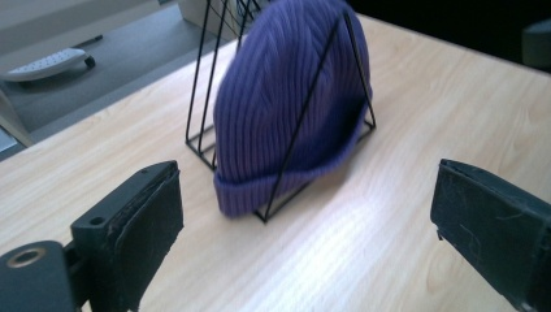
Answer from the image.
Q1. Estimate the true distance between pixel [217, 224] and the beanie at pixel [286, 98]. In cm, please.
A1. 15.2 cm

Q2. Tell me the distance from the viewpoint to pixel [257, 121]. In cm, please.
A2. 21.6 cm

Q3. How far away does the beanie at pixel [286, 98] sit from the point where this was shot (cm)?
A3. 22.7 cm

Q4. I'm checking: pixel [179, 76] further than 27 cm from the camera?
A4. yes

